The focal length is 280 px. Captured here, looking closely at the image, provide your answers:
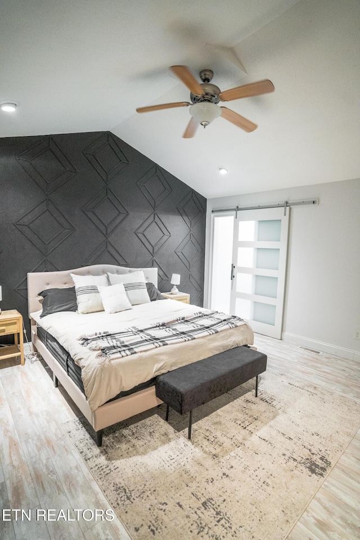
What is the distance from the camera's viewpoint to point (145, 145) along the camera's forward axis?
421cm

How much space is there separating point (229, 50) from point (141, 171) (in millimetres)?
2490

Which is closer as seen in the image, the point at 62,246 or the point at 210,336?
the point at 210,336

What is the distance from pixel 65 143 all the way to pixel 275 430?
4.04m

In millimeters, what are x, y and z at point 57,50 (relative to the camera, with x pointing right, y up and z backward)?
(-789, 1414, -1783)

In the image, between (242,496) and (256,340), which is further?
(256,340)

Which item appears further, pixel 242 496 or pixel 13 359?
pixel 13 359

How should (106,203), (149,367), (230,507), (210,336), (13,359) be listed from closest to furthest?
(230,507) < (149,367) < (210,336) < (13,359) < (106,203)

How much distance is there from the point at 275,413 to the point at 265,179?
10.5 ft

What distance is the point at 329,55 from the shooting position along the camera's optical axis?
2.09 m

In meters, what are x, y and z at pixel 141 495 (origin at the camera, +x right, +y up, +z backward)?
(-0.22, -1.31, -1.60)

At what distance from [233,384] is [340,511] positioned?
98cm

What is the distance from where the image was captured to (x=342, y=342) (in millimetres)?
3697

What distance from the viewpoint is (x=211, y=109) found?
2.20 metres

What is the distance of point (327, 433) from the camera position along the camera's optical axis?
7.26ft

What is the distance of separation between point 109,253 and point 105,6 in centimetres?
308

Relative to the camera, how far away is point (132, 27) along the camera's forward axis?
1.75m

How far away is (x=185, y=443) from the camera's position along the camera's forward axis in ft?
6.66

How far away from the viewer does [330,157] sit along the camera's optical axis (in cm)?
331

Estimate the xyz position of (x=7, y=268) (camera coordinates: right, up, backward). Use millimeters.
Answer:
(-2116, 17, -3381)

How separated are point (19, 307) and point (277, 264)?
12.3 feet

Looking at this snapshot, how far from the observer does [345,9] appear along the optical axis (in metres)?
1.78

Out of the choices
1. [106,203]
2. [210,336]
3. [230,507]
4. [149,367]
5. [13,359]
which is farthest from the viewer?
[106,203]
